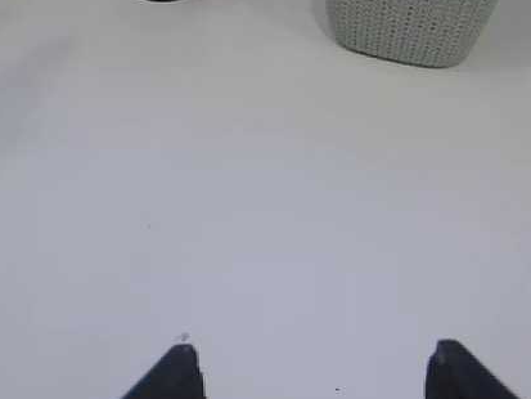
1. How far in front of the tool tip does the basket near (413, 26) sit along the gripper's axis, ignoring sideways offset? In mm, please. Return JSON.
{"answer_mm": 433}
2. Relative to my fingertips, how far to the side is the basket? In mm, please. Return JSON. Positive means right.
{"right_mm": 91}
